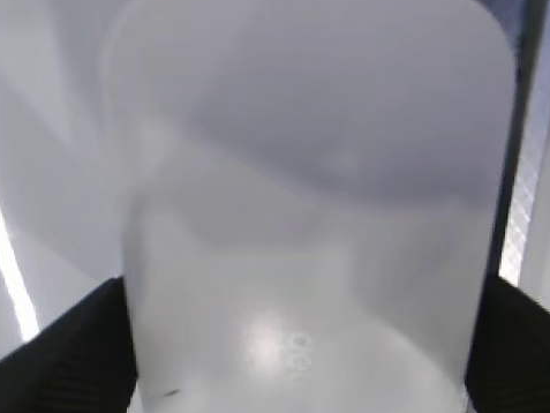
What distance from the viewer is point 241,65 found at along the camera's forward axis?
0.09m

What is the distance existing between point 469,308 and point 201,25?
69 mm

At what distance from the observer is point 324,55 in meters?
0.09

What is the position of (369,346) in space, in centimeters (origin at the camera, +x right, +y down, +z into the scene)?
(1.8, 2.7, 10.9)

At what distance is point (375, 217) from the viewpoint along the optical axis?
0.10 m

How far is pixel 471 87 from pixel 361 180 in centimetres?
2.3

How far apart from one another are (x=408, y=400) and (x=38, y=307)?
0.10m

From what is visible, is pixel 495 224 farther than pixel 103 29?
Yes

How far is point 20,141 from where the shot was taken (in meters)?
0.14

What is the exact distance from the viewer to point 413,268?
100mm

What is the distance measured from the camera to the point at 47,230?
0.15 metres

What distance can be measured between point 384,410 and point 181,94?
0.245 ft

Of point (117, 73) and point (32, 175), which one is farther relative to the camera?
point (32, 175)

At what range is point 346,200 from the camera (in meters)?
0.10

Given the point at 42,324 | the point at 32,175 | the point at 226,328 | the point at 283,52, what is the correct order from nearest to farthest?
the point at 283,52 < the point at 226,328 < the point at 32,175 < the point at 42,324

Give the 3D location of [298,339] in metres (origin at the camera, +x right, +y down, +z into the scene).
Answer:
(0.004, 0.025, 0.109)

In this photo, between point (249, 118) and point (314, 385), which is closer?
point (249, 118)

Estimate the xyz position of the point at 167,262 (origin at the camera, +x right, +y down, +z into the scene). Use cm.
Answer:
(-1.9, 1.0, 10.2)

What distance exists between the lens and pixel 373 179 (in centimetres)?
9.3

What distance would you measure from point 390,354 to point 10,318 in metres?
0.11

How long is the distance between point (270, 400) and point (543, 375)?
0.05m

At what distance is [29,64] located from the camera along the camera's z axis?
12.5cm

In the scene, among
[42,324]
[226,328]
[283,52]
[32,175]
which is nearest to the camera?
[283,52]
